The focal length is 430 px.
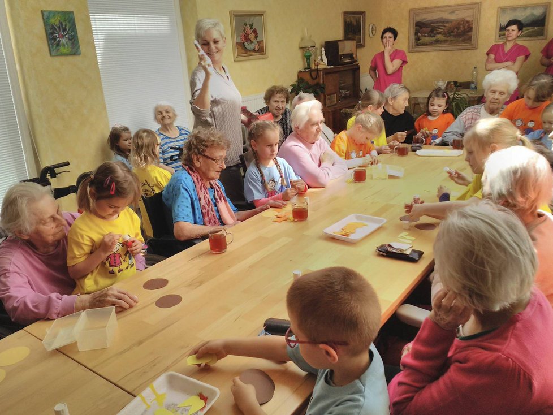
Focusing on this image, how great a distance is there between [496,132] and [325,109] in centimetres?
472

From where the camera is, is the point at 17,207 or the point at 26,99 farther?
the point at 26,99

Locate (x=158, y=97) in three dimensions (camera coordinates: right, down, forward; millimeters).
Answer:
(-1378, -1279, 4988)

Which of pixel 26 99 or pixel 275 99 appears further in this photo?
pixel 275 99

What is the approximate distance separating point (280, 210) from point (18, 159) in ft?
8.99

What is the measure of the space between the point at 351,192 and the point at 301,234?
78 centimetres

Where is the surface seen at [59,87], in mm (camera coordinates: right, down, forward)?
(-1972, -1093, 3900)

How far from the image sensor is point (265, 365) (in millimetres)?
1261

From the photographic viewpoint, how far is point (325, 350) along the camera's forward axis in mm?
1007

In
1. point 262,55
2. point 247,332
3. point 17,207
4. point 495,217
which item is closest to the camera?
point 495,217

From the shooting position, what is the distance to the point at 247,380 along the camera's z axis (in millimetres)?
1195

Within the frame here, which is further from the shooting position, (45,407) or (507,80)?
(507,80)

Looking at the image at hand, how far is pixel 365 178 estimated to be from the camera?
3.06 m

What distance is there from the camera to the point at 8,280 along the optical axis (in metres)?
1.61

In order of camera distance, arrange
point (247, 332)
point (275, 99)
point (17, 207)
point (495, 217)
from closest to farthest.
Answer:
point (495, 217) < point (247, 332) < point (17, 207) < point (275, 99)

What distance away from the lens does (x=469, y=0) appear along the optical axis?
24.0 feet

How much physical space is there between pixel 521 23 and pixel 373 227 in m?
5.78

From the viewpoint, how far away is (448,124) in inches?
186

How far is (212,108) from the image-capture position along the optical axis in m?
3.38

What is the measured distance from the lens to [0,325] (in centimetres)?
168

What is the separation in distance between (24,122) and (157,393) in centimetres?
351

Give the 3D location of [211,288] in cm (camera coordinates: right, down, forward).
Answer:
(-25, 32, 169)

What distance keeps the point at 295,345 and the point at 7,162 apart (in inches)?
144
